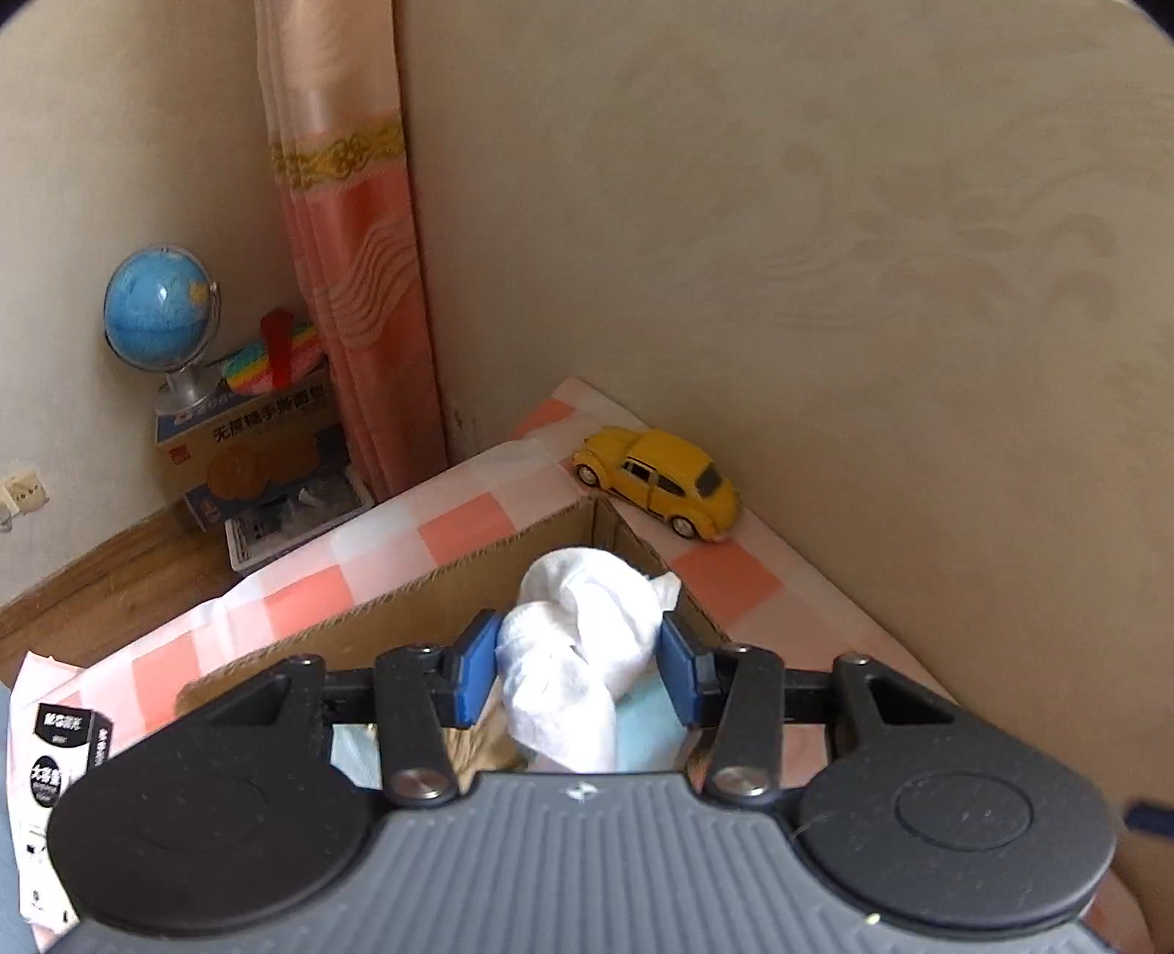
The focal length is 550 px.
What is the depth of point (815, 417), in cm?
28.6
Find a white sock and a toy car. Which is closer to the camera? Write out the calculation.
White sock: at (580, 646), depth ~ 13.1 cm
Toy car: at (657, 481), depth ~ 33.6 cm
Comparison: 13.1 < 33.6
Closer to the camera: white sock
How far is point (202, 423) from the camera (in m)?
0.724
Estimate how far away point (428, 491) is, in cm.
36.9
